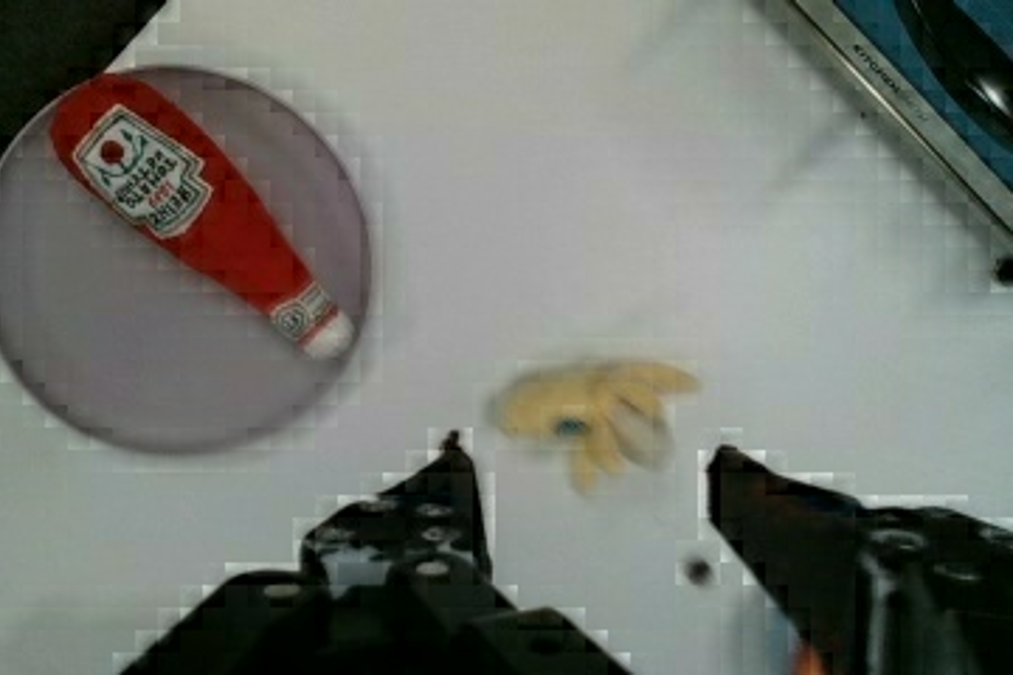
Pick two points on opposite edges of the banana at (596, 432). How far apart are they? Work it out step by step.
True size ≈ 7.7 cm
Endpoints: (590, 360), (600, 480)
Size in the image = √((600 - 590)² + (480 - 360)²) = 120 px
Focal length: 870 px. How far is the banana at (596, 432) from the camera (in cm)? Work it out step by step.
Depth = focal length · true size / size in the image = 870 · 7.7 / 120 = 55.8 cm
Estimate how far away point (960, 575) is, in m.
0.113
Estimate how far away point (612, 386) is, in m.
0.551
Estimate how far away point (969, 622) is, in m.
0.104
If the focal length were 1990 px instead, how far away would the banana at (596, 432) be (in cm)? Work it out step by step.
Depth = focal length · true size / size in the image = 1990 · 7.7 / 120 = 127.7 cm
